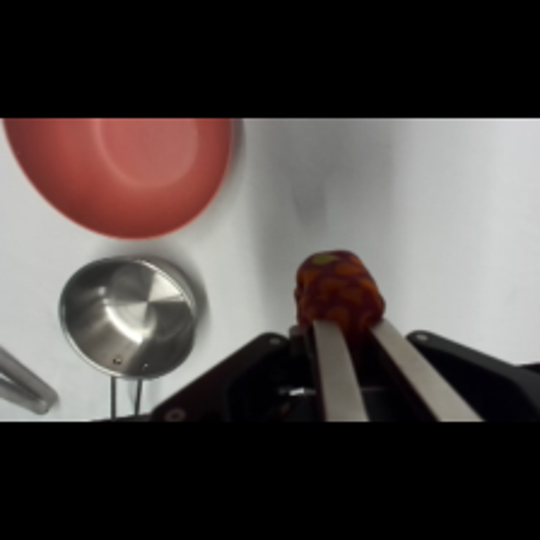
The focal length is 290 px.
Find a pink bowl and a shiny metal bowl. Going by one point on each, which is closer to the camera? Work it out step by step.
Pink bowl: pixel (133, 179), depth ~ 28.4 cm
Shiny metal bowl: pixel (126, 317), depth ~ 33.2 cm
Comparison: 28.4 < 33.2
Answer: pink bowl
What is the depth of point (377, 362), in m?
0.10
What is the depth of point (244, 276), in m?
0.32
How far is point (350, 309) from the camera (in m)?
0.11
